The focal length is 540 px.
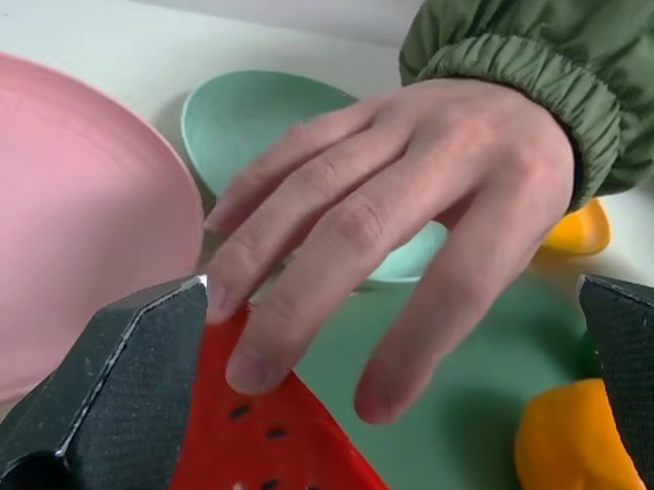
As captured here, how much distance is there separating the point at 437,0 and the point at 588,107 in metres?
0.081

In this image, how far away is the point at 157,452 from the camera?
0.252 feet

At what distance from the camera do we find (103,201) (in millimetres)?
266

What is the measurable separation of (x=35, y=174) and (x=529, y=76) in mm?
228

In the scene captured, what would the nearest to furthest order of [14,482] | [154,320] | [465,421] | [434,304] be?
[14,482] < [154,320] < [434,304] < [465,421]

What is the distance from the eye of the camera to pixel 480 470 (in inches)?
9.56

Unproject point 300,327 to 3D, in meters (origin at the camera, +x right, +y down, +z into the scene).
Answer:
(-0.007, 0.022, 0.142)

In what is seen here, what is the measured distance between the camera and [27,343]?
0.202 metres

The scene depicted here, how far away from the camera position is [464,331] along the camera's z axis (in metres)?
0.143

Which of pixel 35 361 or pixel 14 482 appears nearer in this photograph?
pixel 14 482

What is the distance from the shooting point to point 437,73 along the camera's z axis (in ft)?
0.679

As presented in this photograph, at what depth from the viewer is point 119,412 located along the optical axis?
6.7 cm

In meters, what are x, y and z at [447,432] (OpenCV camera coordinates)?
(0.058, 0.089, 0.250)

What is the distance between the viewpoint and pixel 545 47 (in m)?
0.188

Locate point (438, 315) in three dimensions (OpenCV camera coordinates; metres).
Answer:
(0.030, 0.019, 0.140)

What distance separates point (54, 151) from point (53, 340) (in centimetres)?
11.6

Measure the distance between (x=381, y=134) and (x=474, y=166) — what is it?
1.28 inches

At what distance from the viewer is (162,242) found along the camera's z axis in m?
0.256

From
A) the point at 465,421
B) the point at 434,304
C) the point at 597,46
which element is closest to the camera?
the point at 434,304

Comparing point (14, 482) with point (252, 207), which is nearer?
point (14, 482)

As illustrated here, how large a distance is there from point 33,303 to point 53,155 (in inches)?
3.72

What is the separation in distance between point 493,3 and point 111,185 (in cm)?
19.8

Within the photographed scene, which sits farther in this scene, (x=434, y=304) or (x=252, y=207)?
(x=252, y=207)
